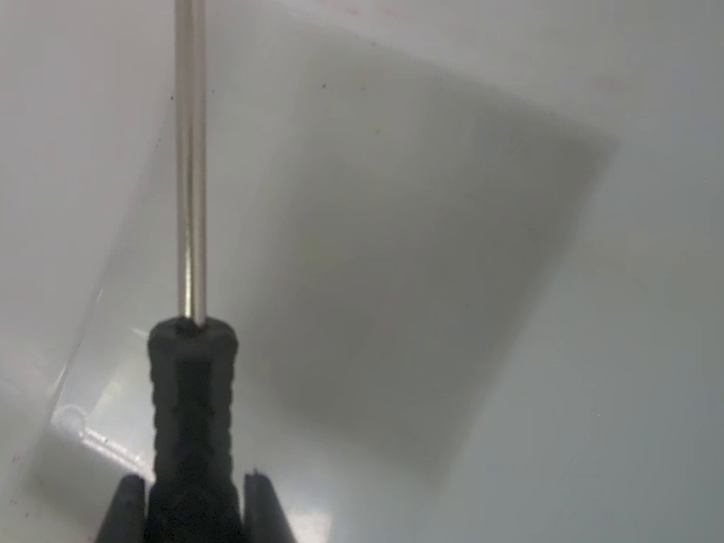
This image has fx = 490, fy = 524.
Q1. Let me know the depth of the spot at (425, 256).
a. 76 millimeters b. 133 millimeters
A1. b.

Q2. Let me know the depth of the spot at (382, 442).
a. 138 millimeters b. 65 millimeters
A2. a.

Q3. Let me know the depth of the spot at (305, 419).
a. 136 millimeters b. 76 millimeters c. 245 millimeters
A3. a.

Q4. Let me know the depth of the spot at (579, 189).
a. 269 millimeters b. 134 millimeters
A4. b.

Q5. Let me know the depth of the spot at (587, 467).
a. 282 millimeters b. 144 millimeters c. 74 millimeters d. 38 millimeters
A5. b.

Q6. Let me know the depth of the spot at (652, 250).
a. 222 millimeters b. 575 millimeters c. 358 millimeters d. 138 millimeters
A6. d.

